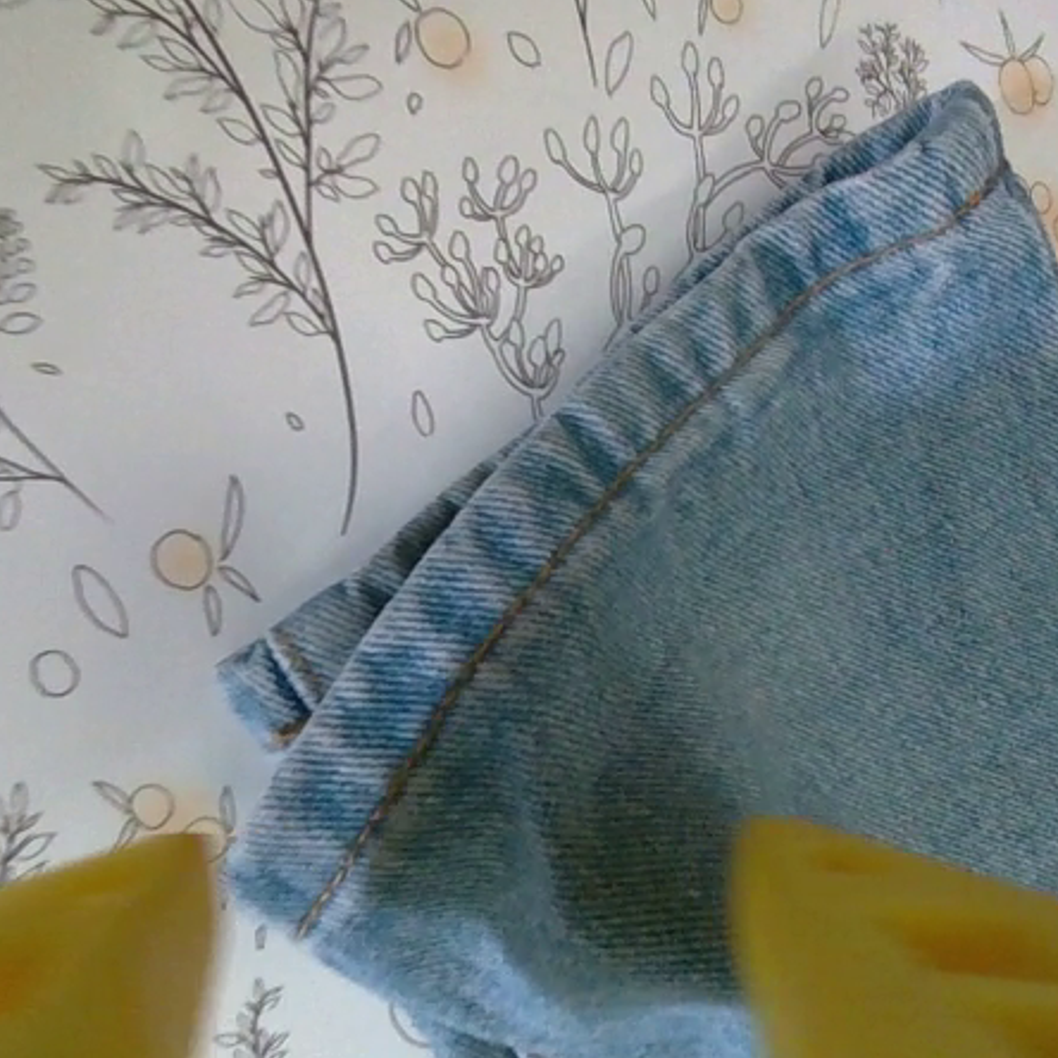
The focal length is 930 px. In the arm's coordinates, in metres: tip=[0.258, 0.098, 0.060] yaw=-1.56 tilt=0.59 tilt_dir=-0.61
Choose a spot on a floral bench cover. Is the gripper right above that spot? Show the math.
Floral bench cover: at (41, 315)
Going straight down, the gripper lands at: (419, 825)
Offset right in the image ≈ -0.042 m
Offset up in the image ≈ 0.065 m
Image right, in the arm's axes = (cos(yaw), sin(yaw)) = (cos(-1.56), sin(-1.56)) = (0.011, -1.000)
Image up, in the arm's axes = (-sin(yaw), cos(yaw)) = (1.000, 0.011)
Move = offset right × image right + offset up × image up = -0.042 × (0.011, -1.000) + 0.065 × (1.000, 0.011) = (0.065, 0.043) m
New position = tip + move = (0.258, 0.098) + (0.065, 0.043) = (0.323, 0.141) m
Distance to move = √(0.065² + 0.043²) = 0.078 m
Lined up (within 0.02 m)? 0.078 ≥ 0.02, so no
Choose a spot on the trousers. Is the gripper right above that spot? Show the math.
Trousers: at (828, 577)
Going straight down, the gripper lands at: (419, 825)
Offset right in the image ≈ 0.074 m
Offset up in the image ≈ 0.027 m
Image right, in the arm's axes = (cos(yaw), sin(yaw)) = (cos(-1.56), sin(-1.56)) = (0.011, -1.000)
Image up, in the arm's axes = (-sin(yaw), cos(yaw)) = (1.000, 0.011)
Move = offset right × image right + offset up × image up = 0.074 × (0.011, -1.000) + 0.027 × (1.000, 0.011) = (0.028, -0.074) m
New position = tip + move = (0.258, 0.098) + (0.028, -0.074) = (0.286, 0.024) m
Distance to move = √(0.028² + (-0.074)²) = 0.079 m
Lined up (within 0.02 m)? 0.079 ≥ 0.02, so no
